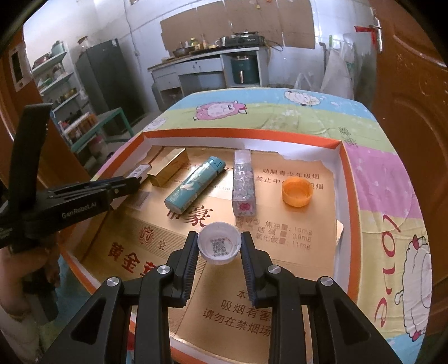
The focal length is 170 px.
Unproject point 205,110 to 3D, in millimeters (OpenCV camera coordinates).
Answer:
(-34, -182, 357)

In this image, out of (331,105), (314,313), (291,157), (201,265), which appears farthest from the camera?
(331,105)

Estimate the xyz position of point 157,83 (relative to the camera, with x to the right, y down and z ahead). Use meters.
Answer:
(-0.712, -1.218, 1.579)

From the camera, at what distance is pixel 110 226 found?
177mm

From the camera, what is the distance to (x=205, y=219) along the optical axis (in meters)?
0.16

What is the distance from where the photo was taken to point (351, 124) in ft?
0.78

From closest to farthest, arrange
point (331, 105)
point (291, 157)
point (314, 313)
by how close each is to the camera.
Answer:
point (314, 313)
point (291, 157)
point (331, 105)

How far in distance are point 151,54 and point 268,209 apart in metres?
2.71

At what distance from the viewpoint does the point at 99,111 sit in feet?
6.10

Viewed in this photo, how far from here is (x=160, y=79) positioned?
152.1 centimetres

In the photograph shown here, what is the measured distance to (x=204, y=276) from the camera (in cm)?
12.6

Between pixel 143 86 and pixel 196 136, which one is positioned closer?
pixel 196 136

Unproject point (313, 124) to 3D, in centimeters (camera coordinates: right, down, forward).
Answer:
(15.8, -11.6, 25.1)

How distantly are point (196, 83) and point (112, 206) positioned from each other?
6.406 feet

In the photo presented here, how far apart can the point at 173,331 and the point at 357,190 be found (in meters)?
0.23

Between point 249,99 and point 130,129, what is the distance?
1.43 meters

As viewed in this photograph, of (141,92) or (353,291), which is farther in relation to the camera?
(141,92)

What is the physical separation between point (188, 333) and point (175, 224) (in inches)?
3.99

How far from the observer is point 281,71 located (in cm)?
139.7

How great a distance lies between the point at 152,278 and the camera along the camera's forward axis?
0.221 ft

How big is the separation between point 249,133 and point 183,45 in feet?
7.32

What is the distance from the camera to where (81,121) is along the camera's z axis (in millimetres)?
964
